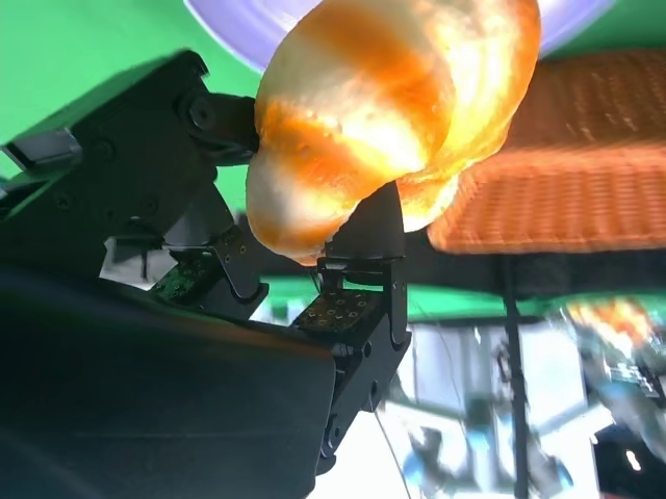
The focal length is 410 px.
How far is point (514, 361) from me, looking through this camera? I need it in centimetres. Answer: 77.8
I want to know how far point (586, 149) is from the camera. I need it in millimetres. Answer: 209
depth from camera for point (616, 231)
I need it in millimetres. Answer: 361
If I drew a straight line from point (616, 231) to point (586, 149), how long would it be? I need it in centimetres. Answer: 19.9
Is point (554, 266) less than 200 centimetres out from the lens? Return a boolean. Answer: True
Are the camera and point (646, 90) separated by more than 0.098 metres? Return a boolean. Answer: True
